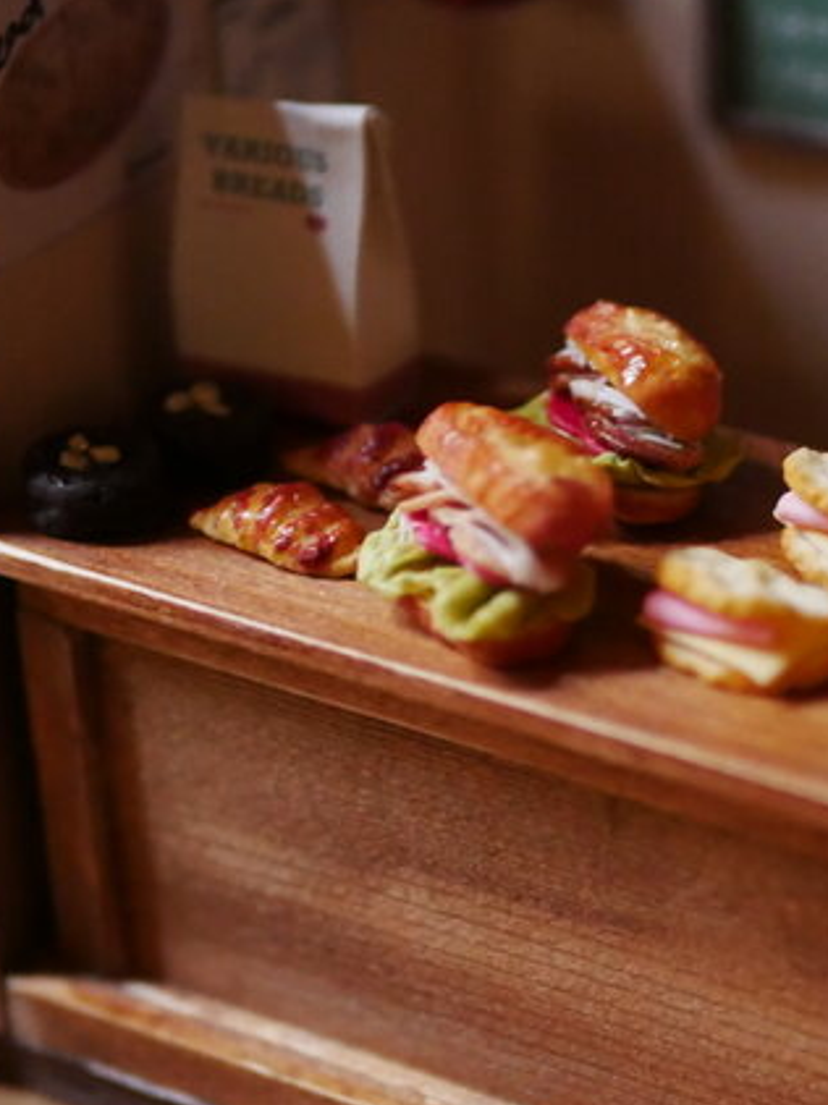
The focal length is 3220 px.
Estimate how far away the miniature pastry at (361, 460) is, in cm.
32.8
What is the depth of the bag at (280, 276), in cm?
34.5
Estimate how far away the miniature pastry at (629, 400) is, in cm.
33.3
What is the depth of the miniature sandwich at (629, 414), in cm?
33.3
